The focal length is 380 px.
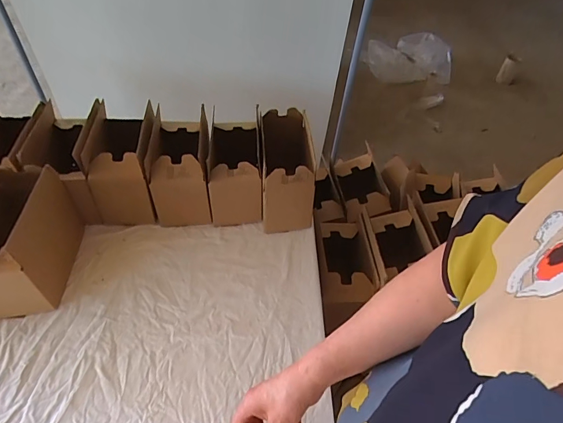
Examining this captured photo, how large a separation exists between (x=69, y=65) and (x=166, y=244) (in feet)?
2.183

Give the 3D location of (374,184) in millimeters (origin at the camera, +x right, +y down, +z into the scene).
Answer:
(284, -82, 1162)

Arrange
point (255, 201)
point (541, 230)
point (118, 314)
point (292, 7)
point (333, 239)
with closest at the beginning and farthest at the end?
1. point (541, 230)
2. point (292, 7)
3. point (118, 314)
4. point (255, 201)
5. point (333, 239)

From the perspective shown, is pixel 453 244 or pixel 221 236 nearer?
pixel 453 244

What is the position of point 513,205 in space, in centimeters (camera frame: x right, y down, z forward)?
(18.1, -0.5, 29.7)

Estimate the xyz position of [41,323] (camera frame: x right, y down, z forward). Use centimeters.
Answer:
(-41.6, 19.5, 67.1)

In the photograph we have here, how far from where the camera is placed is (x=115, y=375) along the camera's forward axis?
24.36 inches

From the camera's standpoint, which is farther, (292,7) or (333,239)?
(333,239)

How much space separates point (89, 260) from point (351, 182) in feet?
2.398

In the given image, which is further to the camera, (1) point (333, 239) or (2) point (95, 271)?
(1) point (333, 239)

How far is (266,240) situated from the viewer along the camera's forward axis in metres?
0.835

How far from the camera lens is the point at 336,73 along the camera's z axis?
2.744ft

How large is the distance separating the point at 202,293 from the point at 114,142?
387mm

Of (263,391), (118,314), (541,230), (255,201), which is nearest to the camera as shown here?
(541,230)

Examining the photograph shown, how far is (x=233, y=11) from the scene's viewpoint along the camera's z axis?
26.15 inches

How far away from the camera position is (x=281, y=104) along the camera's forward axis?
3.377ft

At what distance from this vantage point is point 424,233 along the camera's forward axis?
87.8 centimetres

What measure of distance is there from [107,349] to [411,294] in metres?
0.517

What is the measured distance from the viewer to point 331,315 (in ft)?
2.653

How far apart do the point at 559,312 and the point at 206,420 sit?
1.773 feet

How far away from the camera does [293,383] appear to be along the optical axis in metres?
0.435

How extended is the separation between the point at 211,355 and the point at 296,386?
261 millimetres

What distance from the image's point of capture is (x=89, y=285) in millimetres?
732
